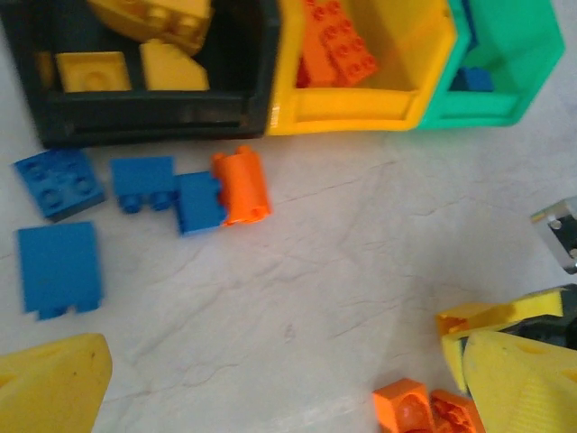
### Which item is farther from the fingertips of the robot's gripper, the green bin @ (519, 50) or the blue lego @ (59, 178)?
The green bin

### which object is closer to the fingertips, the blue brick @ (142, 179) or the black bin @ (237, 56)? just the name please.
The blue brick

